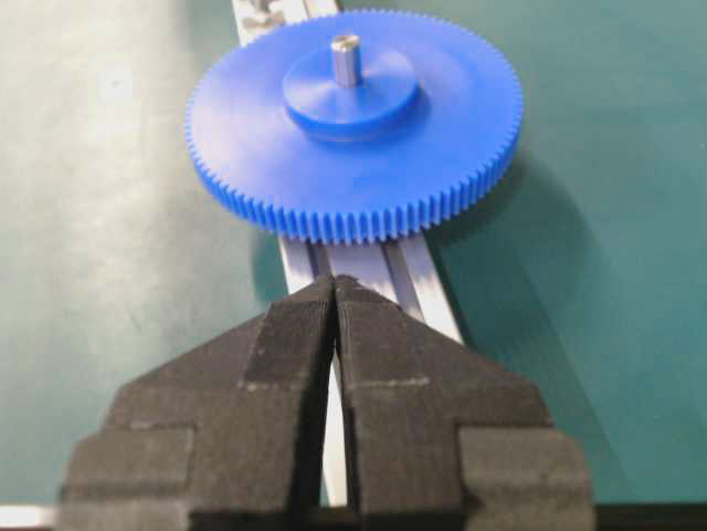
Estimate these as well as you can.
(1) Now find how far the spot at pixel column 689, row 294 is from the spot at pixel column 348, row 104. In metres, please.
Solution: 0.166
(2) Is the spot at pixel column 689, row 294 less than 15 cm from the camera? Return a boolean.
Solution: false
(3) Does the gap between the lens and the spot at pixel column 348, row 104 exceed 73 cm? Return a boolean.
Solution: false
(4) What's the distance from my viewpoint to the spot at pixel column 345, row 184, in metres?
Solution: 0.292
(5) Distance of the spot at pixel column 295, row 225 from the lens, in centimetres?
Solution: 28.8
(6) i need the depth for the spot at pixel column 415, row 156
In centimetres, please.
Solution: 29.9
